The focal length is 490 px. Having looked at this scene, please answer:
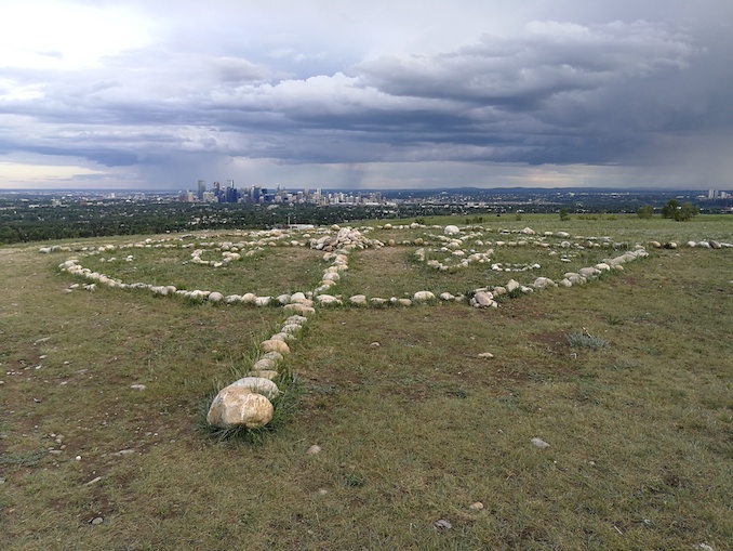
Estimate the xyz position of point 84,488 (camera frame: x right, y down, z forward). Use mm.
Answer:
(-2896, 2190, 5012)

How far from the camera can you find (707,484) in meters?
4.91

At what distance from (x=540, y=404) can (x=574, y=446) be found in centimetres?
112

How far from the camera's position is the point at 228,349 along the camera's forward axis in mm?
9133

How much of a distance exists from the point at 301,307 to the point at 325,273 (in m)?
3.82

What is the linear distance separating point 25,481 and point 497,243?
18.7 metres

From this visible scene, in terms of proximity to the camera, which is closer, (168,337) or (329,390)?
(329,390)

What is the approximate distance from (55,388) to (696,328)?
468 inches

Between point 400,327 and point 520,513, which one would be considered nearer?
point 520,513

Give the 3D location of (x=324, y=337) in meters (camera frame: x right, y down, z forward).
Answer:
(-0.82, 1.22, 9.63)

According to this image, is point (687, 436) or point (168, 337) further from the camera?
point (168, 337)

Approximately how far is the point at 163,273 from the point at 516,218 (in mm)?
35664

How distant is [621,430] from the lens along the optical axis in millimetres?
6016

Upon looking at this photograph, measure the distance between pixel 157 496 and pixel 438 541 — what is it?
2.81 m

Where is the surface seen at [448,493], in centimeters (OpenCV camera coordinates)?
(81, 216, 486)

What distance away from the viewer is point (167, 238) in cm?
2497

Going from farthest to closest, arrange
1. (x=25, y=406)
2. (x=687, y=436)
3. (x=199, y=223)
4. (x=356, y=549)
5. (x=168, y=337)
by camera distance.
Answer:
(x=199, y=223) → (x=168, y=337) → (x=25, y=406) → (x=687, y=436) → (x=356, y=549)

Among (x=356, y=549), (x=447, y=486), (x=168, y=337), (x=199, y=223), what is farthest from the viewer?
(x=199, y=223)

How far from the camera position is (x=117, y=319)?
36.5ft

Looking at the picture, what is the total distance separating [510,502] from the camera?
4.70 metres

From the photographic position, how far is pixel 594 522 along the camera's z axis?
14.5 feet

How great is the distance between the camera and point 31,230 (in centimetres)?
6462

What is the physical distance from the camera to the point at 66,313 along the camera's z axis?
1165 cm
